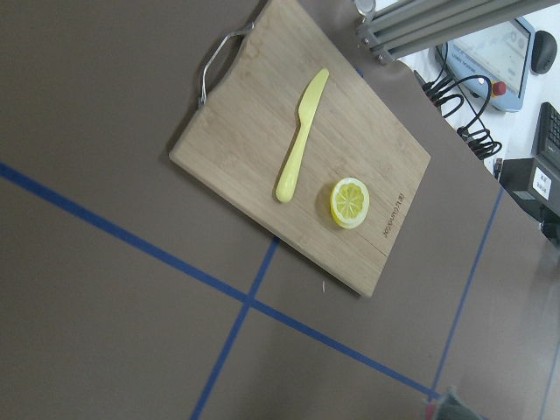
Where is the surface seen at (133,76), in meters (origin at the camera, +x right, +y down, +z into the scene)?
(-0.144, -0.133, 0.398)

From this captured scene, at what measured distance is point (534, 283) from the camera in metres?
0.848

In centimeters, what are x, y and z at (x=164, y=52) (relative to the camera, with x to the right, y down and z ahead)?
(-11.8, -16.3, 41.4)

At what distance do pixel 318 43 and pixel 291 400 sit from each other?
447mm

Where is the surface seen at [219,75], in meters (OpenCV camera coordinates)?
(-0.067, -0.150, 0.446)

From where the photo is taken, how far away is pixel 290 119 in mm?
482

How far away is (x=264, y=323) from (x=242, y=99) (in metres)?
0.262

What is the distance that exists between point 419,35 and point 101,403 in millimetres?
542

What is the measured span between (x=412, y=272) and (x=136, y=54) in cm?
48.7

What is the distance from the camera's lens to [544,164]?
1053mm

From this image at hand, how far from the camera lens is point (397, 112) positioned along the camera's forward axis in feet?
1.970

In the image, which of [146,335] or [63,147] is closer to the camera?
[63,147]

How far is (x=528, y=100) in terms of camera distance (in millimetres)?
1012

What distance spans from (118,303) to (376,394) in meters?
0.402

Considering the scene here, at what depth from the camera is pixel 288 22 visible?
474 millimetres

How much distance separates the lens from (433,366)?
670 mm

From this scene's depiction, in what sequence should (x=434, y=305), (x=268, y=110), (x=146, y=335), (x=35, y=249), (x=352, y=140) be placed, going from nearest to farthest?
(x=35, y=249)
(x=146, y=335)
(x=268, y=110)
(x=352, y=140)
(x=434, y=305)

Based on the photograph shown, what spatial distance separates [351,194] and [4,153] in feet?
1.202

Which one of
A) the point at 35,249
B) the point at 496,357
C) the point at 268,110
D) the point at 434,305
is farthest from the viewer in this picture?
the point at 496,357

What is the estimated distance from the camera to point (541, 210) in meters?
0.984

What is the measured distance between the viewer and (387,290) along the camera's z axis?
605mm

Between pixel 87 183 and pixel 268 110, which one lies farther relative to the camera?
pixel 268 110

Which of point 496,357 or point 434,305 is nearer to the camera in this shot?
point 434,305
